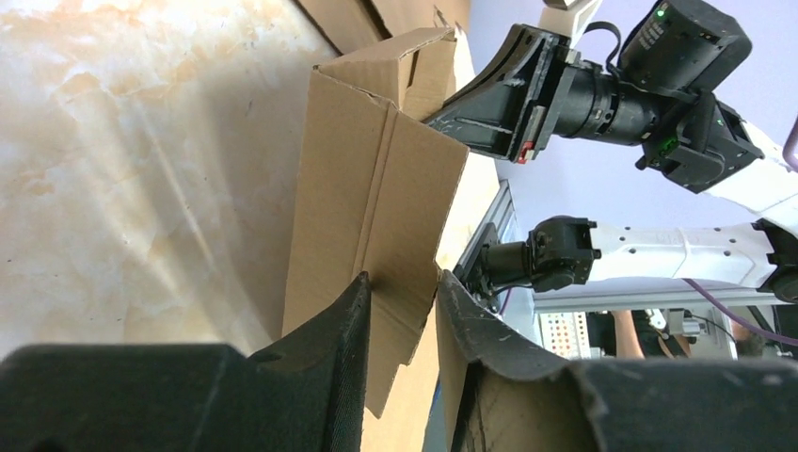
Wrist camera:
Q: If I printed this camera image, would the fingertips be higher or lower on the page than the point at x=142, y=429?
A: higher
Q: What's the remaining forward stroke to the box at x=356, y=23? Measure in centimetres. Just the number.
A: 28.3
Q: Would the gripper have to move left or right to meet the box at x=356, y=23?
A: left
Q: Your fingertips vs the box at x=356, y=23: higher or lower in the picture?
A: lower
